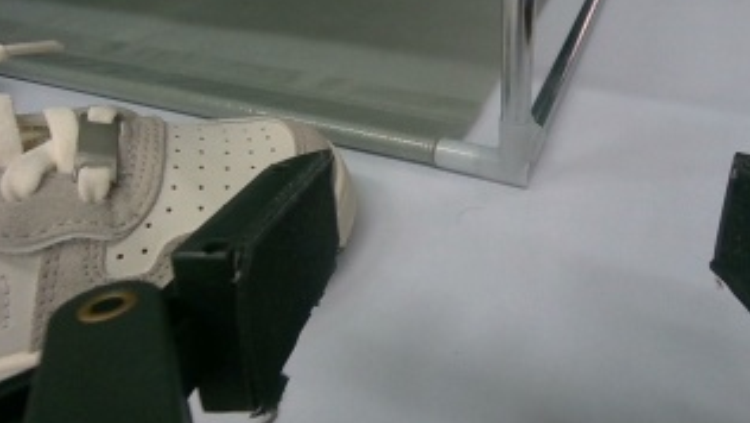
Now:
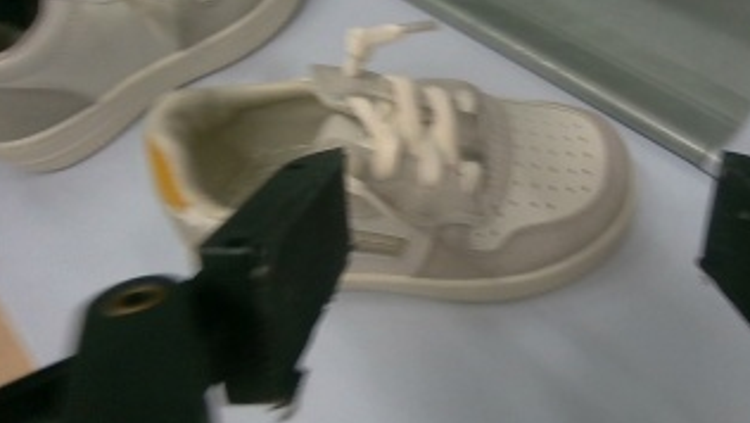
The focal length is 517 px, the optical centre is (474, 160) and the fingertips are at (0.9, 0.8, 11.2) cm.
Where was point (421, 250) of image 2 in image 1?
[28, 299]
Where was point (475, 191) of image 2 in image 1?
[104, 199]
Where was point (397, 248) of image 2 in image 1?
out of view
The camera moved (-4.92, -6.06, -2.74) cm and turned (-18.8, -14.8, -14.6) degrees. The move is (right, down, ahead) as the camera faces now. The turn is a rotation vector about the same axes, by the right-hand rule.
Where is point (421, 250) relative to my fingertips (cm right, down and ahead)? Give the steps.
Match in image 1: (28, 299)
Lens distortion: small
Without the rotation = (28, 299) rotated by (18.8, 14.8, 14.6) degrees = (225, 36)
Disparity in y = 36 - 250 = -214 px
Pixels from centre = 36 - 160 = -124 px
Depth = (focal length * move down - pixels from centre * move ahead) / disparity = (517 * (-6.06) - (-124) * (-2.74)) / (-214) = (-3133.02 - 339.76) / (-214) = -3472.78 / (-214) = 16.2 cm
Right of the camera = (x - centre x) * depth / focal length = (421 - 474) * 16.2 / 517 = -1.7 cm
Down from the camera = (y - centre y) * depth / focal length = (250 - 160) * 16.2 / 517 = 2.8 cm
From the fingertips = (right, down, depth) - fingertips = (-1.7, 2.8, 16.2) - (0.9, 0.8, 11.2) = (-2.6, 2.0, 5.0) cm
Is that point where the fingertips would close? no
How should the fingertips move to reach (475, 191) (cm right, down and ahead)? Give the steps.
Match in image 1: (104, 199)
Lens distortion: small
Without the rotation = (104, 199) rotated by (18.8, 14.8, 14.6) degrees = (286, -39)
Disparity in y = -39 - 191 = -230 px
Pixels from centre = -39 - 160 = -199 px
Depth = (focal length * move down - pixels from centre * move ahead) / disparity = (517 * (-6.06) - (-199) * (-2.74)) / (-230) = (-3133.02 - 545.26) / (-230) = -3678.28 / (-230) = 16.0 cm
Right of the camera = (x - centre x) * depth / focal length = (475 - 474) * 16.0 / 517 = 0.0 cm
Down from the camera = (y - centre y) * depth / focal length = (191 - 160) * 16.0 / 517 = 1.0 cm
From the fingertips = (right, down, depth) - fingertips = (0.0, 1.0, 16.0) - (0.9, 0.8, 11.2) = (-0.9, 0.2, 4.8) cm
Is that point where the fingertips would close? no
